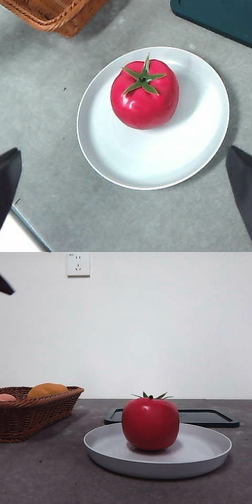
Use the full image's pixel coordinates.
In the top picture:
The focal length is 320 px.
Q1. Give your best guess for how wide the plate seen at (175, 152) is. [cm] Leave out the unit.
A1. 18.4

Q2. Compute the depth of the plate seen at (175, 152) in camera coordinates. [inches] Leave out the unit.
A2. 14.3

